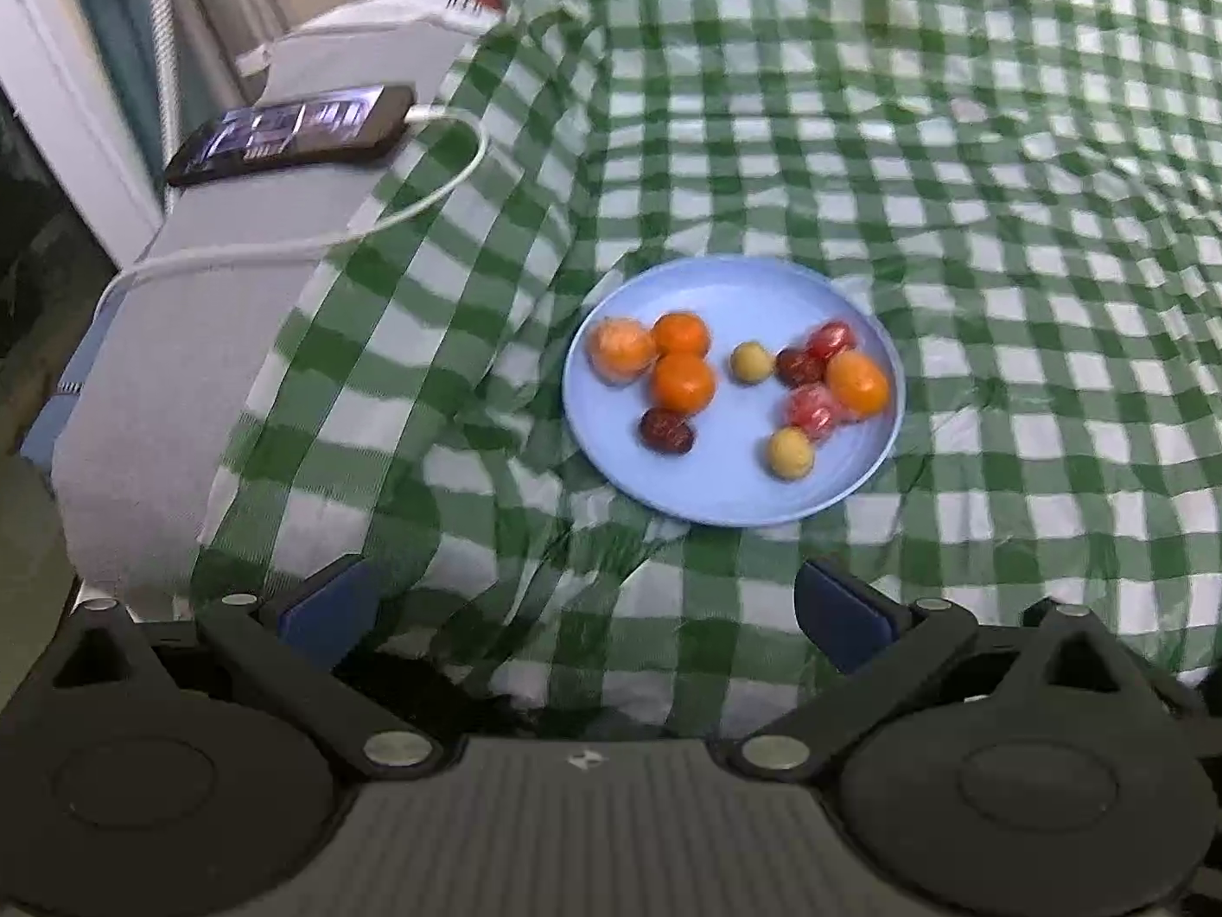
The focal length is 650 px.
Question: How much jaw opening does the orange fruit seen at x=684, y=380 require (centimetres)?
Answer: I'd put it at 3.7 cm.

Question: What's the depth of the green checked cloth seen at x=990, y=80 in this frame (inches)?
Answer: The green checked cloth seen at x=990, y=80 sits about 20.9 in away.

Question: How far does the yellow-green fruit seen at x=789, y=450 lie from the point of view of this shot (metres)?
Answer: I'd estimate 0.335 m.

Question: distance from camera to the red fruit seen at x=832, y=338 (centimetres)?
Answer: Estimated at 37.0 cm.

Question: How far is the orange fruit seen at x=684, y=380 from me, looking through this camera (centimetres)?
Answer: It's about 36.4 cm away.

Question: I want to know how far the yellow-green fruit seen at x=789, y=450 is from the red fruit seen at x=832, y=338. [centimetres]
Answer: About 8.3 cm.

